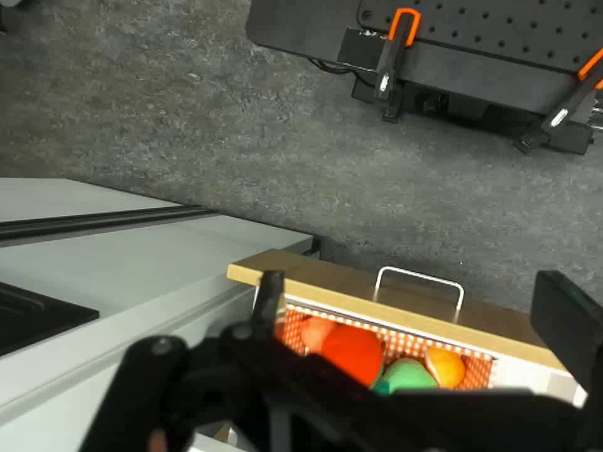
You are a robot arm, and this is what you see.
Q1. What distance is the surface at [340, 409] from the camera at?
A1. roughly 8.2 centimetres

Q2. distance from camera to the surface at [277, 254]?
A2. roughly 65.7 centimetres

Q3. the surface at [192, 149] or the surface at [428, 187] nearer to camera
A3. the surface at [428, 187]

